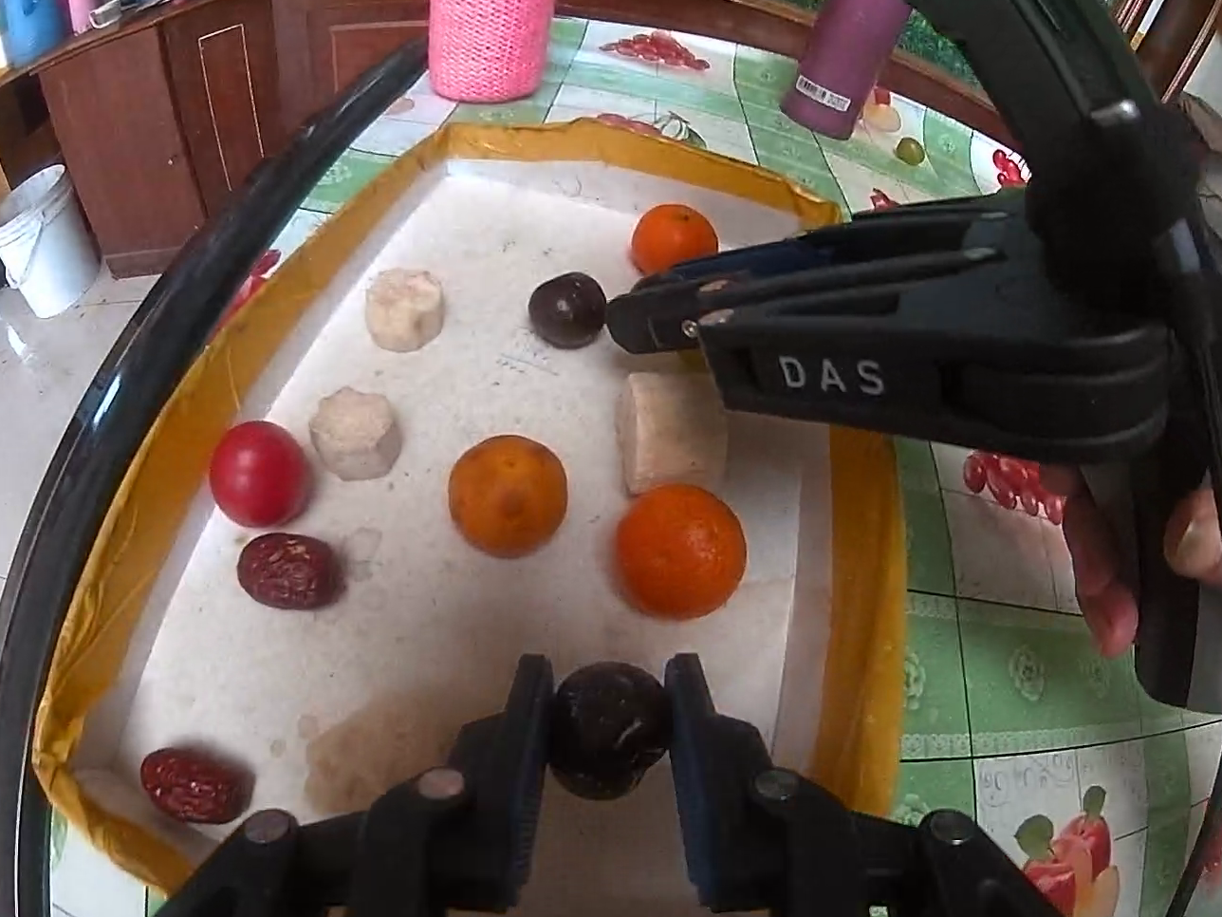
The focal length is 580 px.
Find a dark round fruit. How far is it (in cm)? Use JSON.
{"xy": [569, 310], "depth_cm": 18.5}
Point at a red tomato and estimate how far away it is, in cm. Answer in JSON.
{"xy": [259, 475], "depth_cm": 13.1}
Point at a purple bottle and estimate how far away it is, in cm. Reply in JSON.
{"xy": [848, 49], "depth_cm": 29.4}
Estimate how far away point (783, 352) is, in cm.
8.6
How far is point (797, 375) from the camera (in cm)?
8.6
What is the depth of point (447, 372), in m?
0.188
